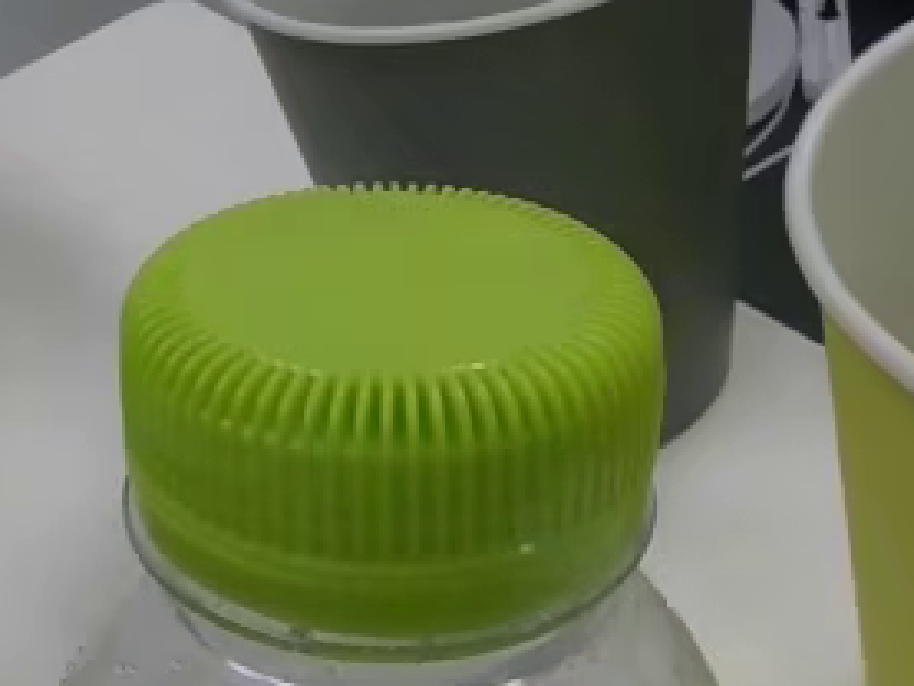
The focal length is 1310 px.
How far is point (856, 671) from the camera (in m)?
0.470
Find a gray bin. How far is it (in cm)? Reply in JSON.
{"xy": [585, 4], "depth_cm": 40.0}
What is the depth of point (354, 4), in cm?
57.4
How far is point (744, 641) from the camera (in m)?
0.491
